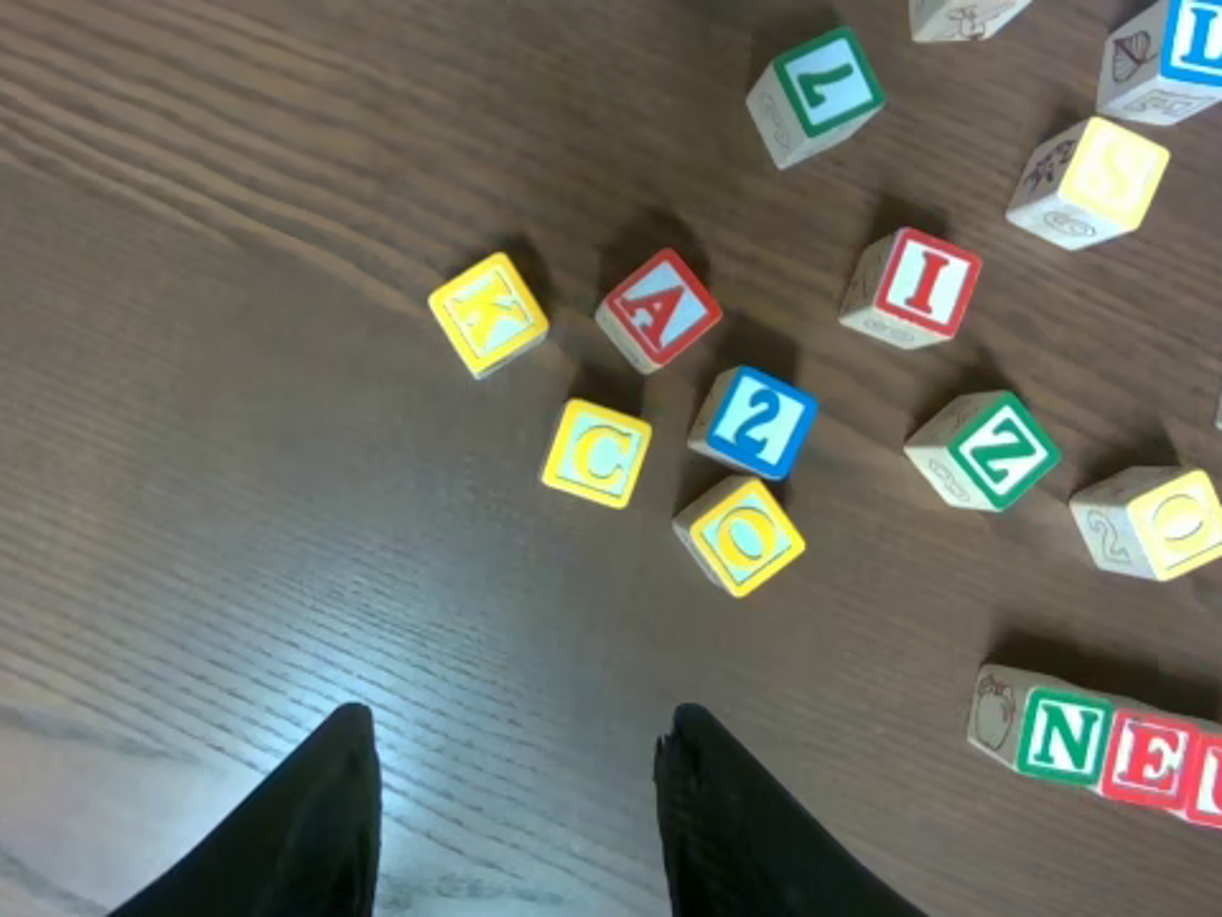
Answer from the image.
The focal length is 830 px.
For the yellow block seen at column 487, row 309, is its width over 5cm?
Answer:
no
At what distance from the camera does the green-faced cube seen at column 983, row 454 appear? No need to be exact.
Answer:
27cm
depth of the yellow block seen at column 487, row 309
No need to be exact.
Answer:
27cm
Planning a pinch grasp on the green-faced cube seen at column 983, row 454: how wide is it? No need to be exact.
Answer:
4cm
